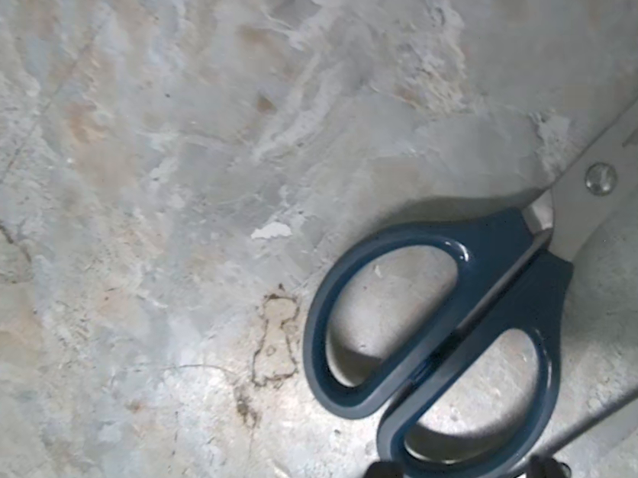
How much is the distance from the spot at 391,60 to the spot at 259,85?
[A] 3.7 centimeters
[B] 1.9 centimeters
Answer: A
Any idea how far the spot at 154,145 is from the spot at 414,111?
[A] 2.7 centimeters
[B] 4.5 centimeters
[C] 12.4 centimeters
[D] 7.4 centimeters
Answer: D
How much distance lies between the spot at 348,165 and the spot at 474,162, point to point?
[A] 15.2 centimeters
[B] 3.4 centimeters
[C] 7.2 centimeters
Answer: B
